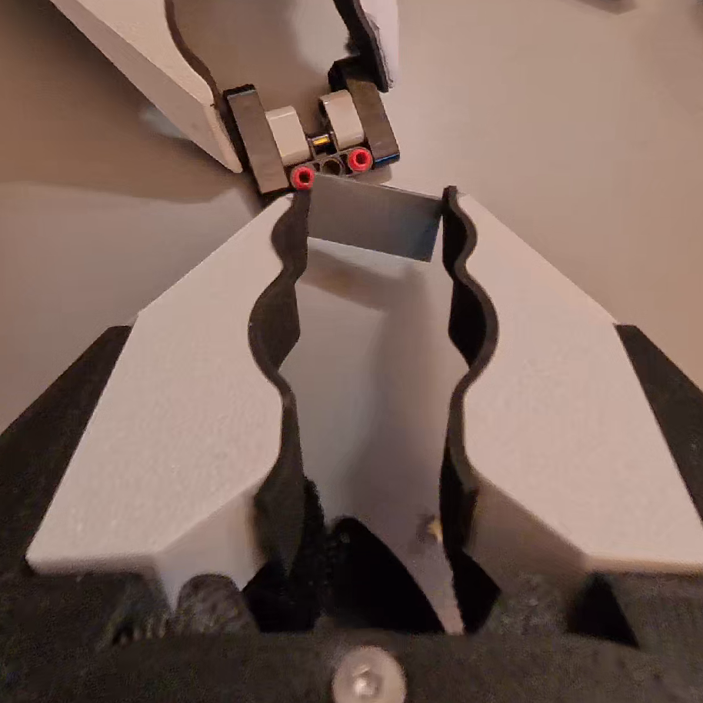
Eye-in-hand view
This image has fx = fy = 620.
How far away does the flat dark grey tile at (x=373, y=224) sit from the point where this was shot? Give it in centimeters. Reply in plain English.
The flat dark grey tile at (x=373, y=224) lies at roughly 14.6 centimeters from the camera.

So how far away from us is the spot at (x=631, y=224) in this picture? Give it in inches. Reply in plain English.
Measured from the camera, the spot at (x=631, y=224) is 7.1 inches away.

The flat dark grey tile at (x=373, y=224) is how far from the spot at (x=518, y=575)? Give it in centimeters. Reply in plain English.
The direct distance between the spot at (x=518, y=575) and the flat dark grey tile at (x=373, y=224) works out to 9.2 centimeters.

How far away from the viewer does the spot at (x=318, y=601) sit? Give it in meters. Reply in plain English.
From the viewpoint of this photo, the spot at (x=318, y=601) is 0.149 meters away.

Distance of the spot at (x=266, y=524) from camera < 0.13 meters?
Yes.

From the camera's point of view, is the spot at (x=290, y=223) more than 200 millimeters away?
No.

